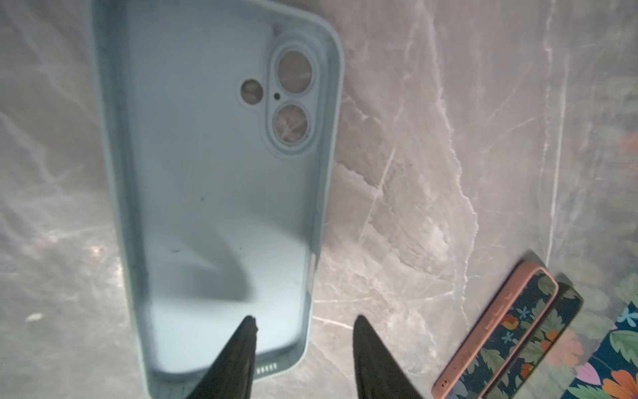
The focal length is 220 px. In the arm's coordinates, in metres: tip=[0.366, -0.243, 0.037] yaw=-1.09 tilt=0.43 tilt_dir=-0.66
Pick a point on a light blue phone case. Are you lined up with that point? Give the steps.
Light blue phone case: pixel (221, 173)
Where the gripper would land: (286, 293)
Gap right in the image ≈ -0.025 m
Gap up in the image ≈ 0.060 m
Image right, in the arm's axes = (cos(yaw), sin(yaw)) = (cos(-1.09), sin(-1.09)) = (0.462, -0.887)
Image up, in the arm's axes = (-sin(yaw), cos(yaw)) = (0.887, 0.462)
Move = gap right × image right + gap up × image up = -0.025 × (0.462, -0.887) + 0.060 × (0.887, 0.462) = (0.042, 0.050) m
New position = tip + move = (0.366, -0.243) + (0.042, 0.050) = (0.408, -0.193) m
Length of the move = √(0.042² + 0.050²) = 0.065 m
Lined up (within 0.02 m)? 0.065 ≥ 0.02, so no
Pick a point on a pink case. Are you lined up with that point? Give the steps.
Pink case: pixel (497, 331)
Where the gripper would land: (286, 293)
Gap right in the image ≈ 0.193 m
Gap up in the image ≈ -0.085 m
Image right, in the arm's axes = (cos(yaw), sin(yaw)) = (cos(-1.09), sin(-1.09)) = (0.462, -0.887)
Image up, in the arm's axes = (-sin(yaw), cos(yaw)) = (0.887, 0.462)
Move = gap right × image right + gap up × image up = 0.193 × (0.462, -0.887) + (-0.085) × (0.887, 0.462) = (0.014, -0.210) m
New position = tip + move = (0.366, -0.243) + (0.014, -0.210) = (0.380, -0.453) m
Length of the move = √(0.014² + (-0.210)²) = 0.210 m
Lined up (within 0.02 m)? 0.210 ≥ 0.02, so no
